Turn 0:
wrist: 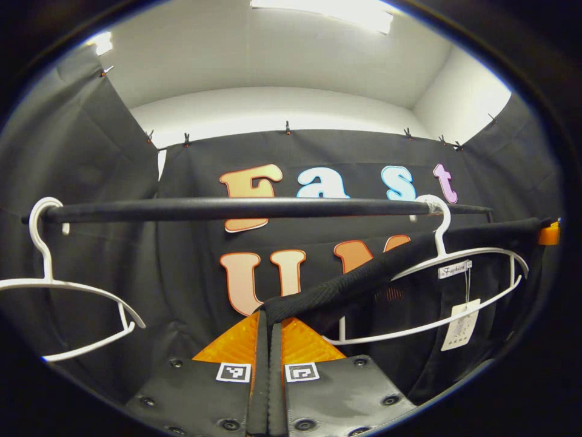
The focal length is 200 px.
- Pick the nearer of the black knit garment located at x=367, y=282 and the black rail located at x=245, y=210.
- the black rail
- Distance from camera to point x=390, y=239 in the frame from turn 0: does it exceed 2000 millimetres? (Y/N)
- N
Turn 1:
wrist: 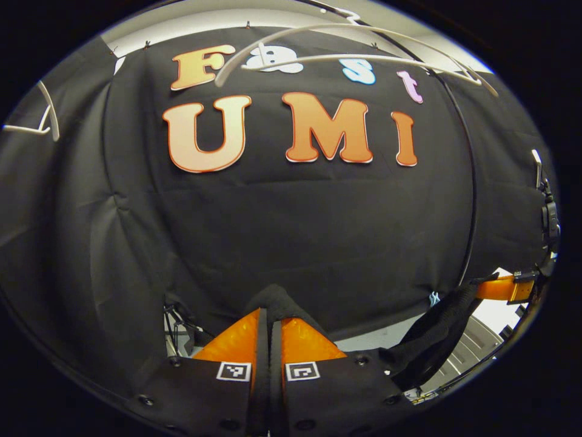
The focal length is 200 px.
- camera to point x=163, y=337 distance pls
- 521 millimetres
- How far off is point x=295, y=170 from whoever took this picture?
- 639 millimetres
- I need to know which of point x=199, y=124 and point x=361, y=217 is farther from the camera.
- point x=361, y=217
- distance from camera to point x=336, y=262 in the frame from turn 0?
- 685 millimetres
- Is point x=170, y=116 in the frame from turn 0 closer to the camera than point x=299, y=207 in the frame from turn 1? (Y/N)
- N
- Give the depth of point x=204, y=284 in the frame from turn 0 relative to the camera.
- 686 millimetres
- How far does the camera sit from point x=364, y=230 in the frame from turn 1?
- 737 millimetres
